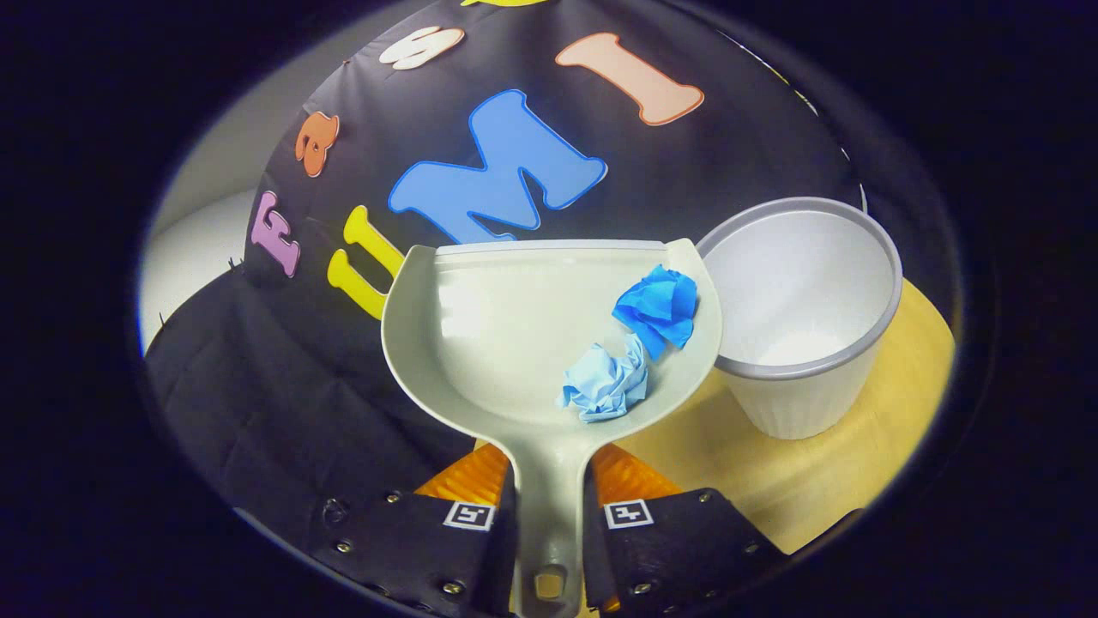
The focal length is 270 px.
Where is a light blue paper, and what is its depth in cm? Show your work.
Pixel: (606, 383)
Opposite edges: (562, 390), (648, 371)
Size in pixels = √((648 - 562)² + (390 - 371)²) = 88 px
Physical size ≈ 5.1 cm
Distance from the camera = focal length × physical size / size in pixels = 270 × 5.1 / 88 = 15.6 cm
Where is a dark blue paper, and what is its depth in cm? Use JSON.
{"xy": [659, 307], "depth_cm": 15.0}
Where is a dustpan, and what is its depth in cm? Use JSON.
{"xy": [515, 335], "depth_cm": 17.1}
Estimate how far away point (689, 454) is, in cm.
31.4
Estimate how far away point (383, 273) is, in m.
0.560
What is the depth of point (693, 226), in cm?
53.6
